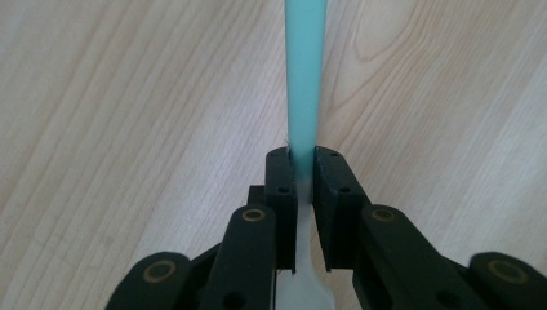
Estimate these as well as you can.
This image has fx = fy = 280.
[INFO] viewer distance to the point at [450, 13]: 5 inches
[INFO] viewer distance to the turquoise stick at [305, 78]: 3 inches
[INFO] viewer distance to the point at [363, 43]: 5 inches
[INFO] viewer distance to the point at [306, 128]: 4 inches
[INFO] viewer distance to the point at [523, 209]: 5 inches
